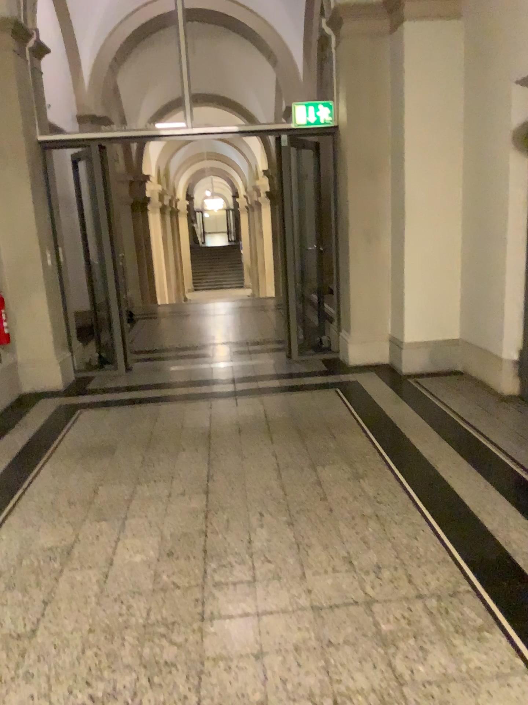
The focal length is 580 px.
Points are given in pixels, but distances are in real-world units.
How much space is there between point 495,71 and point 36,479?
4027mm

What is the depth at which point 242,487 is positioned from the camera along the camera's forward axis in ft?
10.2

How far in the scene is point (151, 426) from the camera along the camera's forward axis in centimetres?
414

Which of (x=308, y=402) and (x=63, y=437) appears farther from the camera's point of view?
(x=308, y=402)

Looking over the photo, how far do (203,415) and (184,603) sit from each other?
220cm

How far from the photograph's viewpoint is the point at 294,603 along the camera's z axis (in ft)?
7.09

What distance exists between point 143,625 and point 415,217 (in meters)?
3.93

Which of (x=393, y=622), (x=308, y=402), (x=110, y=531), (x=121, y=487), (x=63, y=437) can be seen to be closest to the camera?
(x=393, y=622)

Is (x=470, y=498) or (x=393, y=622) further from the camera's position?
(x=470, y=498)

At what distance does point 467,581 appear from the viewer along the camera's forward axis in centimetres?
222

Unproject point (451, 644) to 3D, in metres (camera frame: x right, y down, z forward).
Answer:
(0.61, 0.96, 1.91)

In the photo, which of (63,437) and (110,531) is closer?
(110,531)

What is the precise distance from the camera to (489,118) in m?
4.18

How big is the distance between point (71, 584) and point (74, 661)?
1.48 feet

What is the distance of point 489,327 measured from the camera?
14.5 feet

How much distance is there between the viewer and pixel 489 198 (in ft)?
13.9

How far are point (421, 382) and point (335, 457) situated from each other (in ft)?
5.34

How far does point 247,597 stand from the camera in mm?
2205

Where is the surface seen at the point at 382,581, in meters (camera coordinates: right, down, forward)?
(0.45, 0.89, 2.26)

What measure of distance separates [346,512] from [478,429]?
136 centimetres

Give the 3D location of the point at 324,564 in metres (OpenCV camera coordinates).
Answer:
(0.24, 0.88, 2.39)

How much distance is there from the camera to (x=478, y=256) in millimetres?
4477

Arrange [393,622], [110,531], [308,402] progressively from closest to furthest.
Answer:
[393,622] < [110,531] < [308,402]
